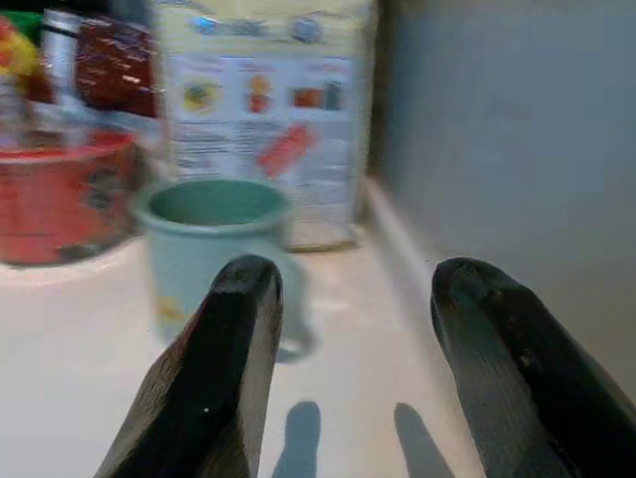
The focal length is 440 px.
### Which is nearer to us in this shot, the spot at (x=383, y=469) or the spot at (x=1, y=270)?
the spot at (x=383, y=469)

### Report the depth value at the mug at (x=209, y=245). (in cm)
20.1 centimetres

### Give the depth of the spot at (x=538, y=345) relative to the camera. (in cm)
6.7 centimetres

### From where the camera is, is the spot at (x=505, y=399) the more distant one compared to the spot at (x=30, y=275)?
no

